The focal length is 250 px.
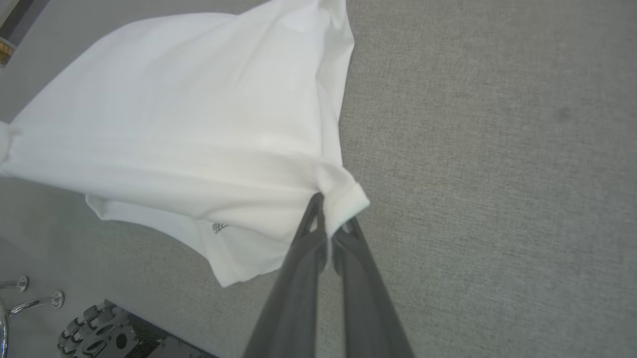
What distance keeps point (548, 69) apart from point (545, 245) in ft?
0.38

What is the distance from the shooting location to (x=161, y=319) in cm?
21.3

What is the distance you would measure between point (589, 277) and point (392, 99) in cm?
15.9

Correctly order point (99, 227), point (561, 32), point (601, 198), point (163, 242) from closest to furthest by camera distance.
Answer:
point (601, 198) → point (561, 32) → point (163, 242) → point (99, 227)

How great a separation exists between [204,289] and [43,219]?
23.2 centimetres

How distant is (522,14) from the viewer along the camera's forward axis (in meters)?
0.17

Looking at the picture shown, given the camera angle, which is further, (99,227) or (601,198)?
(99,227)

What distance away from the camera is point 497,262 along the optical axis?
14.8 cm

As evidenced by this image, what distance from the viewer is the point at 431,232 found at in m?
0.16

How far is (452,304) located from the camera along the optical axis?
15.2 cm

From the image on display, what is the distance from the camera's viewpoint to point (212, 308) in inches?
7.78

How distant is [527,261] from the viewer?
0.14 m

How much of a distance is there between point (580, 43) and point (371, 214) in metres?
0.18

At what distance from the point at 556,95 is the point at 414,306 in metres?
0.16

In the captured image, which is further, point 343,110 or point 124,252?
point 124,252

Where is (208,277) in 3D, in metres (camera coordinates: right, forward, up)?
(-0.087, 0.199, -0.078)

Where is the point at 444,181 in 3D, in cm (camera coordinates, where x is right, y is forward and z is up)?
(8.2, 16.2, -0.2)

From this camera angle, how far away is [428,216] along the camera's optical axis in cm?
16.2

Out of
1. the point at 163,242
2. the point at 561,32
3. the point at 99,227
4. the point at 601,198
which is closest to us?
the point at 601,198

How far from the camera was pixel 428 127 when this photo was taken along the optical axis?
0.17m

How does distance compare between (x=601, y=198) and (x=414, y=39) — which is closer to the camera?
(x=601, y=198)

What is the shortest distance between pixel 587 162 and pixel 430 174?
0.298ft

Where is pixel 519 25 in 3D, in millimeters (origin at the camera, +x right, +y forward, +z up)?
(145, 172, 111)
